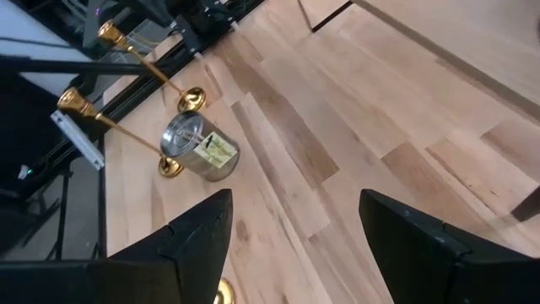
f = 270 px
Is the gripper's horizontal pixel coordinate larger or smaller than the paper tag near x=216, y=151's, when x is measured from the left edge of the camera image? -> larger
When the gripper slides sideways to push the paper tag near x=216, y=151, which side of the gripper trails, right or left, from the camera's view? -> right
